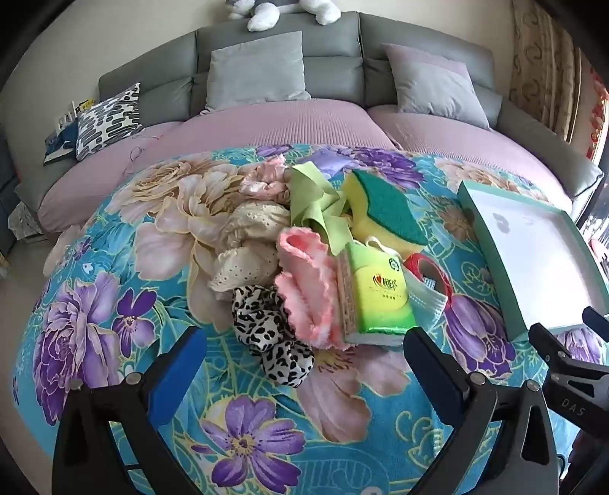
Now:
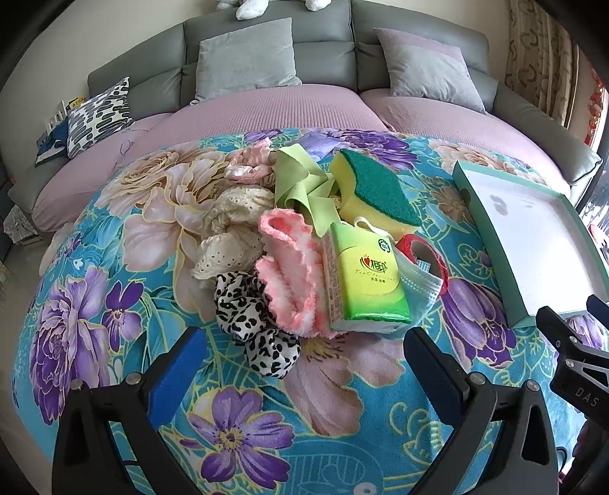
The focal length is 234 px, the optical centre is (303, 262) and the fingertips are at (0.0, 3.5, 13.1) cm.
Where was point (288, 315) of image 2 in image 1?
[306, 328]
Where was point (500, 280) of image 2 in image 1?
[501, 296]
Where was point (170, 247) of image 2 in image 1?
[184, 257]
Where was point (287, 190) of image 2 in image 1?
[304, 209]
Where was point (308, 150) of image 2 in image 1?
[319, 168]
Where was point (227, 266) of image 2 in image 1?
[244, 279]
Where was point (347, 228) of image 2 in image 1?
[360, 247]
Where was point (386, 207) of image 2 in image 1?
[396, 228]
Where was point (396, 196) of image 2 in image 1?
[405, 217]
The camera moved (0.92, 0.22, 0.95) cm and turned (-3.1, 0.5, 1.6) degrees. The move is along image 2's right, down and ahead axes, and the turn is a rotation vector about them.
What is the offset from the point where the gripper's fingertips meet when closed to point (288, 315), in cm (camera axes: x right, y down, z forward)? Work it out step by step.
In image 1: (306, 328)
Lens distortion: small
Without the rotation = (306, 328) rotated by (3.1, -0.5, -1.6) degrees = (306, 314)
Disparity in x = 306 - 288 = 18 px
Pixels from centre = 306 - 303 = 3 px
Depth = (focal length × move right - pixels from centre × move ahead) / disparity = (234 × 0.92 - 3 × 0.95) / 18 = (215.28 - 2.85) / 18 = 212.43 / 18 = 11.8 cm
Right of the camera = (x - centre x) × depth / focal length = (288 - 303) × 11.8 / 234 = -0.8 cm
Down from the camera = (y - centre y) × depth / focal length = (315 - 262) × 11.8 / 234 = 2.7 cm
Offset = (right, down, depth) - fingertips = (-0.8, 2.7, 11.8) - (0.0, 3.5, 13.1) = (-0.8, -0.8, -1.3) cm
Between the fingers? maybe
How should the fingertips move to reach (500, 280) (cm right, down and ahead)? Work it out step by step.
In image 1: (501, 296)
Lens distortion: too large to triangulate
Depth ≈ 16.7 cm
Right of the camera ≈ 19.2 cm
Down from the camera ≈ 1.8 cm
Offset = (right, down, depth) - fingertips = (19.2, 1.8, 16.7) - (0.0, 3.5, 13.1) = (19.2, -1.7, 3.6) cm
Between the fingers? no
